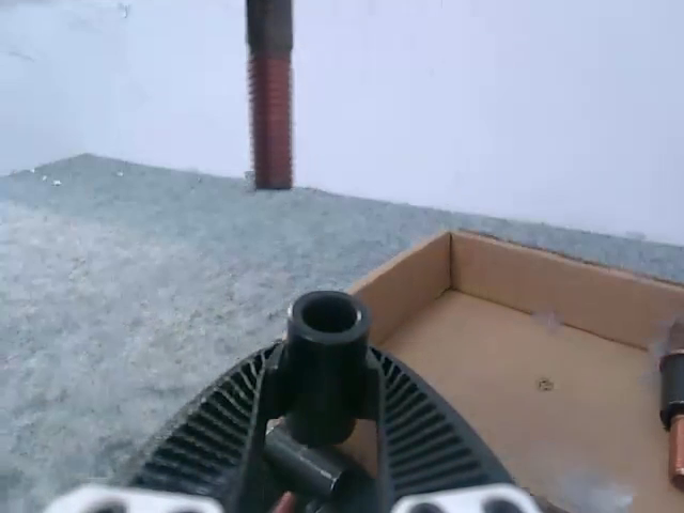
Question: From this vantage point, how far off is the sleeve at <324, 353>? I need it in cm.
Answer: 10.1 cm

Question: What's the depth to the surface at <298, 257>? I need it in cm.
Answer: 36.2 cm

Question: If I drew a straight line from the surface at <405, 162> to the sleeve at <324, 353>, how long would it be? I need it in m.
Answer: 0.365 m

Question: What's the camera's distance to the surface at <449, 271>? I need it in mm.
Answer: 305 mm

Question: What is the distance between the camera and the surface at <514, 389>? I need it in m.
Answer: 0.228 m

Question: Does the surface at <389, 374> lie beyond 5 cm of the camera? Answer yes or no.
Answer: yes

